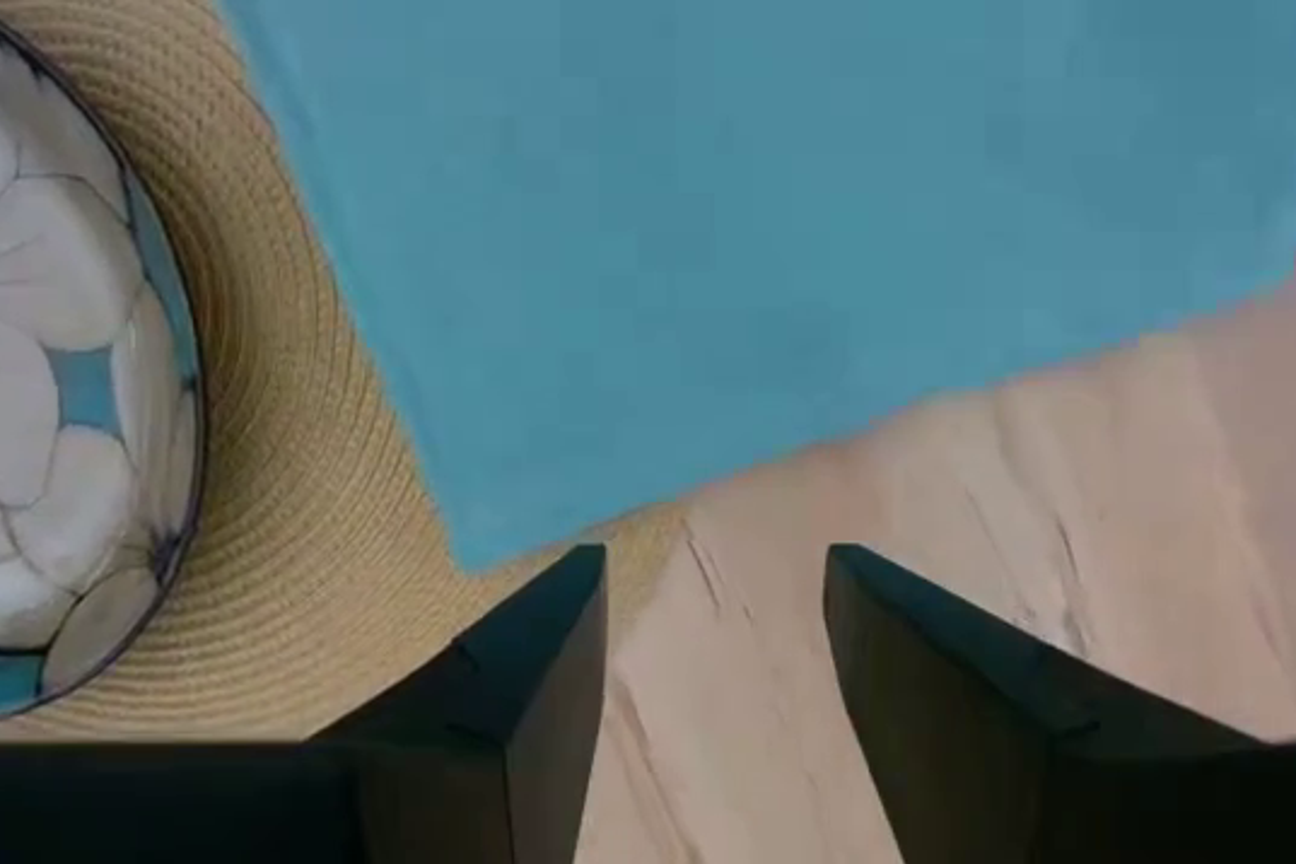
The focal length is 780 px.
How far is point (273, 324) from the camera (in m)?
0.224
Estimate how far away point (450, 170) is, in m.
0.211
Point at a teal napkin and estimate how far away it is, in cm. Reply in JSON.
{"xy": [715, 220], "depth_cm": 20.7}
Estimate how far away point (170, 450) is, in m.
0.212
